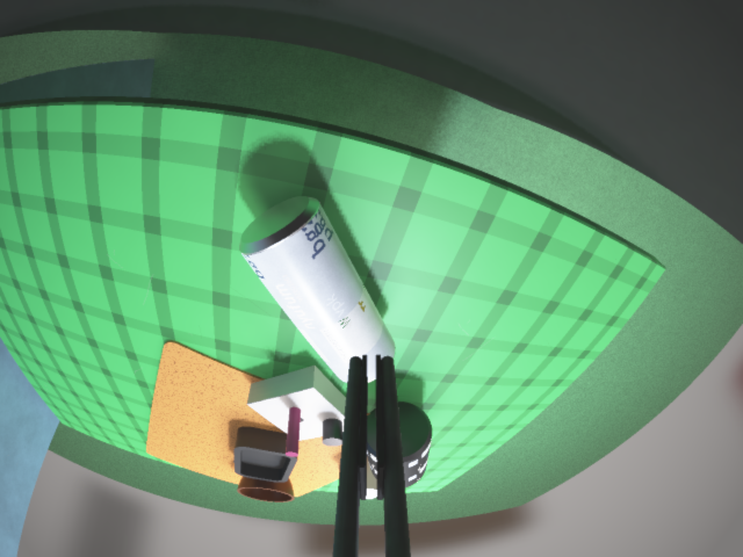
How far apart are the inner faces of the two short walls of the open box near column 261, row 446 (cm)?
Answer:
12.2 cm
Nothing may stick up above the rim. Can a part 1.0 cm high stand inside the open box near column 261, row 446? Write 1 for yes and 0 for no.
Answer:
1
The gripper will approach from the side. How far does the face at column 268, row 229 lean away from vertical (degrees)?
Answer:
0°
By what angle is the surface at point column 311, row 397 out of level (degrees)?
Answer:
1°
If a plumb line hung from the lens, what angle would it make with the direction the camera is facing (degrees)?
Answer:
37°
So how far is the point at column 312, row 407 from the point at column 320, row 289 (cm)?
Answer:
16.7 cm
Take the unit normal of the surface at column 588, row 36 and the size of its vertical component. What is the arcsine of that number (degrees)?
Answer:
0°
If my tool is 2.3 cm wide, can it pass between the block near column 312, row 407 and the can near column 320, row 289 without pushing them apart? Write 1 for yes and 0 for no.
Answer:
1
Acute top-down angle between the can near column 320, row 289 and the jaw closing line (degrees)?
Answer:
68°
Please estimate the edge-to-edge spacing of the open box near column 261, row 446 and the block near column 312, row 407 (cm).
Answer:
3.8 cm
